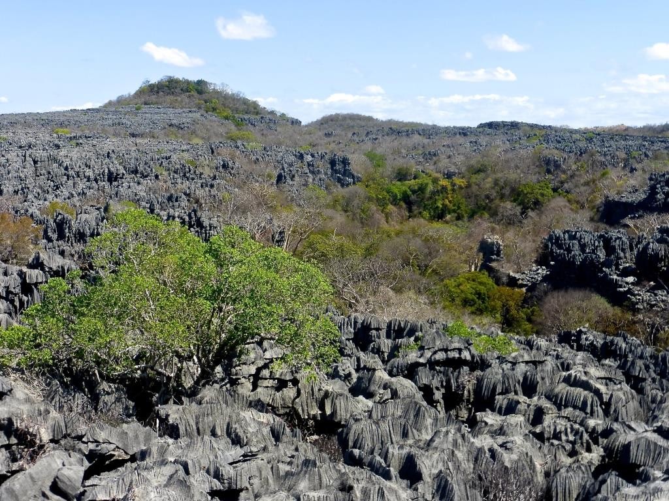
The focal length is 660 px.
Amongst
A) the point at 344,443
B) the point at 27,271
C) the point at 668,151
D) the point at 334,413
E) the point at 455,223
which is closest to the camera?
the point at 344,443

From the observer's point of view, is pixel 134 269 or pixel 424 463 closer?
pixel 424 463

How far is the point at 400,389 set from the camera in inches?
565

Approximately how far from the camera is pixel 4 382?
446 inches

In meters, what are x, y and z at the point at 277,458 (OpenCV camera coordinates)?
(-0.85, 3.13, 9.85)

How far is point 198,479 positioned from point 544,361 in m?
10.7

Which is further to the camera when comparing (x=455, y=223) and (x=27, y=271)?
(x=455, y=223)

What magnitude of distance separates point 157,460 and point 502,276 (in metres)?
29.0

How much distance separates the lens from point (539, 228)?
155 feet

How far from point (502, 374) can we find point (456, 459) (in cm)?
591

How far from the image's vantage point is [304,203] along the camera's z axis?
169 feet

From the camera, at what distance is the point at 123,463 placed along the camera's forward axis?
9930 millimetres

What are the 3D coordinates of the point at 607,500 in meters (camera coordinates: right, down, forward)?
(3.35, 3.08, 8.09)

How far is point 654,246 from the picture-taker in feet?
101

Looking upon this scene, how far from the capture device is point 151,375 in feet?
49.5

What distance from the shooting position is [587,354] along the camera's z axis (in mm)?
17609

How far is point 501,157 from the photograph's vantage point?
2709 inches

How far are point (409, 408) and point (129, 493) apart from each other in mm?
5938

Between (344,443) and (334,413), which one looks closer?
(344,443)

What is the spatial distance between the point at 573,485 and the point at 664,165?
5629 cm

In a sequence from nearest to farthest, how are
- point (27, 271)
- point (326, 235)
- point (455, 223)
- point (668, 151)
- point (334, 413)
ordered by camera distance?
point (334, 413), point (27, 271), point (326, 235), point (455, 223), point (668, 151)

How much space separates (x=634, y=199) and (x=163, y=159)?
3946 cm

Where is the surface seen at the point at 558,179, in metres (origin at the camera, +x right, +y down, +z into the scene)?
(20.24, -6.41, 59.53)
